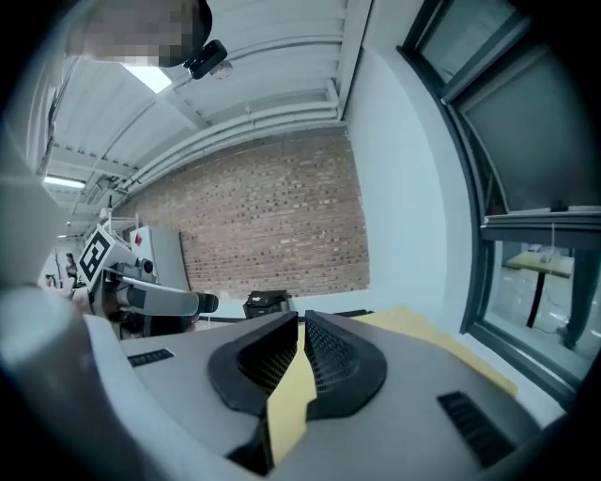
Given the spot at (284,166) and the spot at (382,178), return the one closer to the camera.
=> spot at (382,178)
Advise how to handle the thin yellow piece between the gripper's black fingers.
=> Hold it gently but securely so that it doesn't bend or slip out.
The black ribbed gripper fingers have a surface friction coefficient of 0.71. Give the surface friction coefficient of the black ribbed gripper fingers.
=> The surface friction coefficient of the gripper fingers is 0.71.
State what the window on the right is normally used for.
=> Letting in light and air
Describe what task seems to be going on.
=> The gripper seems to be handling a thin yellow piece of material.
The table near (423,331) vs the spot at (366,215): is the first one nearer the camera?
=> yep
